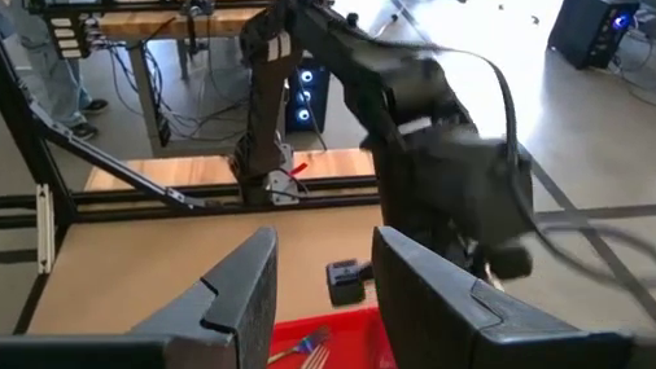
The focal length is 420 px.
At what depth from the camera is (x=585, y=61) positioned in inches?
137.14

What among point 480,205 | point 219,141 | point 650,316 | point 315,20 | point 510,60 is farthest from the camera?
point 510,60

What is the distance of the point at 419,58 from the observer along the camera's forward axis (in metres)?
0.355

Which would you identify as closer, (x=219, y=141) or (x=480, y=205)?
(x=480, y=205)

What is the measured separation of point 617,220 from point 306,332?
212.1 centimetres

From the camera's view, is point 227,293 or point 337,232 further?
point 337,232

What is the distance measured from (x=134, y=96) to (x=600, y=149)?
2.980 m

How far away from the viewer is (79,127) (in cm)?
247.6

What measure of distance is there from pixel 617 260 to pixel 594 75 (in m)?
2.007

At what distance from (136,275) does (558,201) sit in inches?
85.52

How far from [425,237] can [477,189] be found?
0.262 ft

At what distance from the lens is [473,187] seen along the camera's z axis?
0.974 ft

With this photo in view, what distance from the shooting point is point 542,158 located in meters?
2.546

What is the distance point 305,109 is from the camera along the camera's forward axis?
7.950 ft

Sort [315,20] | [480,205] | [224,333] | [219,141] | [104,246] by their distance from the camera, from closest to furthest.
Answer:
[224,333] < [480,205] < [315,20] < [104,246] < [219,141]

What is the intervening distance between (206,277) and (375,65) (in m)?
0.297

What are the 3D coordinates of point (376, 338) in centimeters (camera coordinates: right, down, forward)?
(7.2, 23.4, 64.9)

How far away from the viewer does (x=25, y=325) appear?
62.3 cm

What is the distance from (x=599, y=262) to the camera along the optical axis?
1963 millimetres

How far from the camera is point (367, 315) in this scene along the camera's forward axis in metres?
0.656

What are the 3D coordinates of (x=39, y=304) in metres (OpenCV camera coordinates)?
(-0.473, 0.198, 0.652)

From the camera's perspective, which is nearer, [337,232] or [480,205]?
[480,205]

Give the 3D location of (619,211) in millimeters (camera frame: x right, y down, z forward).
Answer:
(1458, 136, 2233)
